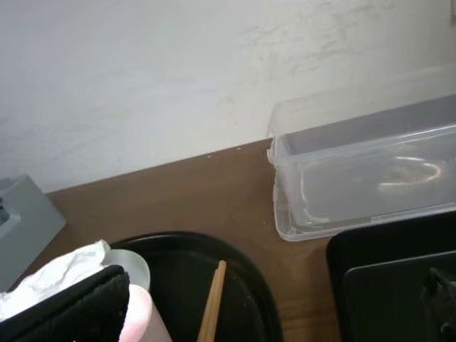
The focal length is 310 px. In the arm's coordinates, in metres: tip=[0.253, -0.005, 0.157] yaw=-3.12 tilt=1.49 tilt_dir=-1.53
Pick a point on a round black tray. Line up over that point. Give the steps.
Round black tray: at (181, 255)
Going straight down, the gripper lands: below the picture
Gap right in the picture ≈ -0.158 m
Gap up in the picture ≈ 0.209 m
Picture right, in the arm's axes = (cos(yaw), sin(yaw)) = (cos(-3.12), sin(-3.12)) = (-1.000, -0.022)
Picture up, in the arm's axes = (-sin(yaw), cos(yaw)) = (0.022, -1.000)
Move = gap right × picture right + gap up × picture up = -0.158 × (-1.000, -0.022) + 0.209 × (0.022, -1.000) = (0.163, -0.206) m
Goal = tip + move = (0.253, -0.005) + (0.163, -0.206) = (0.416, -0.211) m
Distance to move = √(0.163² + (-0.206)²) = 0.263 m
Already lined up (within 0.02 m)? 0.263 ≥ 0.02, so no
